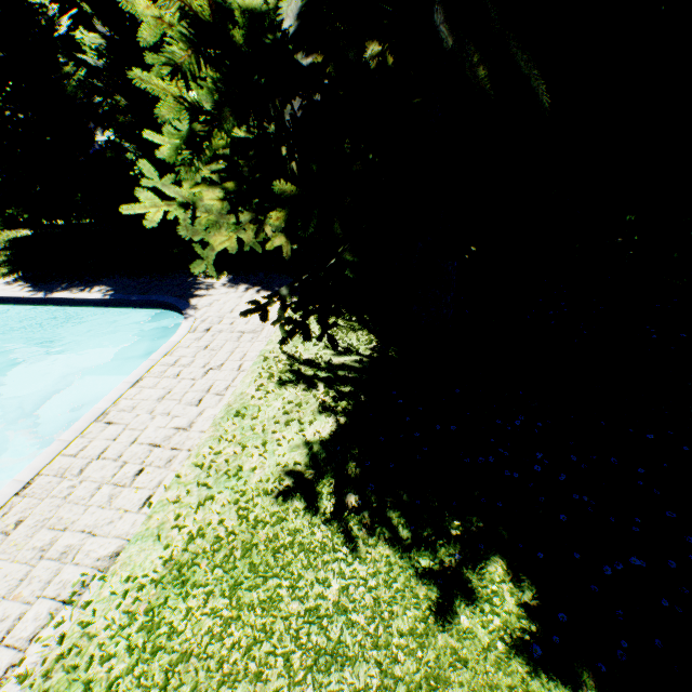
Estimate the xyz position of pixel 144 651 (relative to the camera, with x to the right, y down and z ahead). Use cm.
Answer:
(-211, 320, 362)

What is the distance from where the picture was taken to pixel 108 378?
11508mm

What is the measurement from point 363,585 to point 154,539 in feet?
9.41

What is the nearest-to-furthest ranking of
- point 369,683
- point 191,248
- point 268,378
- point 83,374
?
point 369,683 → point 268,378 → point 83,374 → point 191,248

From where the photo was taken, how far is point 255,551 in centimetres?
441

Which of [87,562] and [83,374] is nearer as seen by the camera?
[87,562]

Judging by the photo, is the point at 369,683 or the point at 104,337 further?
the point at 104,337

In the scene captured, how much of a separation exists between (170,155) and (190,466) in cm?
475

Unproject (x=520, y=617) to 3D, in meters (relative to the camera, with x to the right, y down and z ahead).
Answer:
(1.83, 2.85, 3.63)

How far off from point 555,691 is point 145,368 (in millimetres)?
8564

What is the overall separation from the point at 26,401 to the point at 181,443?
8828mm

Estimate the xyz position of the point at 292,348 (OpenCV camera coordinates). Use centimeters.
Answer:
(-129, 7, 832)

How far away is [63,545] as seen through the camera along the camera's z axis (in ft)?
15.3

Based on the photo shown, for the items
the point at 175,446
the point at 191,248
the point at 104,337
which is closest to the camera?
the point at 175,446

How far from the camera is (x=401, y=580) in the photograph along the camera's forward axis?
4004mm

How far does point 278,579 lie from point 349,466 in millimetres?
1762

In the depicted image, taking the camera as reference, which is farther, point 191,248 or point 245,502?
point 191,248

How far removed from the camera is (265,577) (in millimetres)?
4098

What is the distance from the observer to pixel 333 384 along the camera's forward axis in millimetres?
7090

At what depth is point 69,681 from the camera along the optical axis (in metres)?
3.46

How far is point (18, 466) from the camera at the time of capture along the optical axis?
8180 millimetres

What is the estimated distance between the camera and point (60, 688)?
344 cm

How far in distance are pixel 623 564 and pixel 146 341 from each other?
1374 cm
